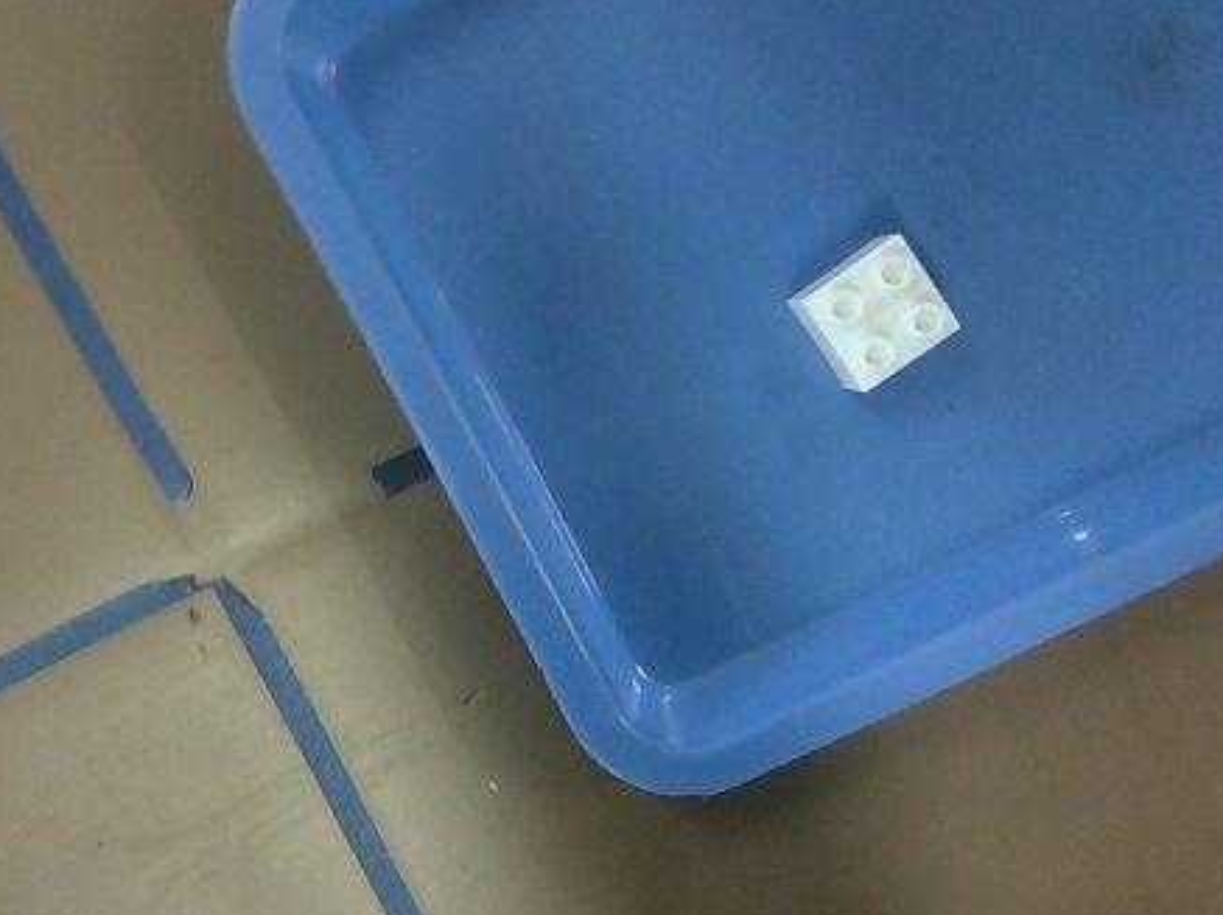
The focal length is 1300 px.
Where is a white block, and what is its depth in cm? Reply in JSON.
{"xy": [877, 311], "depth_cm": 36.3}
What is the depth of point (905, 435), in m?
0.388
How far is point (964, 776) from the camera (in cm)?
40.7
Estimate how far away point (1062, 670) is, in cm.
40.0
